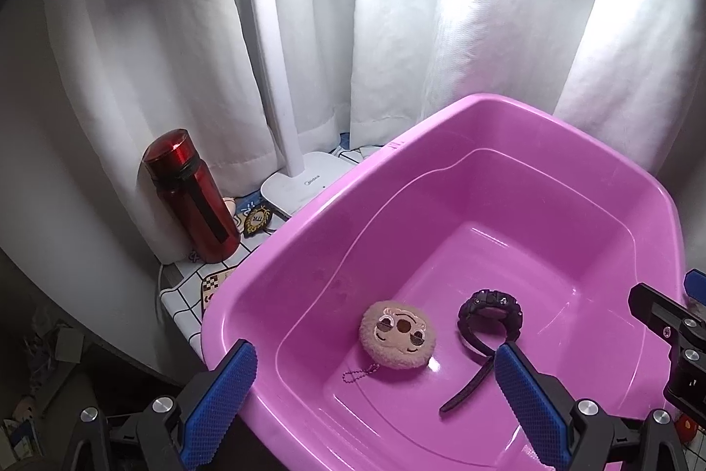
> Which side of the red bottle located at (x=192, y=198), left or right, should a spoon go if it must sit between the red bottle located at (x=192, y=198) and the round beige plush charm in the picture?
A) left
B) right
B
> Which half, bottom or top, does the black wristwatch occupy after the frame is given a three-quarter turn anticlockwise?
A) top
B) bottom
B
> Sorting detections by x descending, would the checked cloth located at (x=200, y=284) come before or after an object sitting exactly at the image centre?
A) before
B) after
B
> To look directly at the black wristwatch, should a person sharing the camera's viewpoint turn right or left?
A) right
B) left
A
> If the round beige plush charm and the red bottle located at (x=192, y=198) traded places in a tray, with the red bottle located at (x=192, y=198) moving to where the round beige plush charm is, which way in the image would the red bottle located at (x=192, y=198) move, right or left?
A) left
B) right
B
> To centre the pink plastic tub located at (x=563, y=137) in the frame, would a right or left pan of the camera help?
A) right
B) left
A
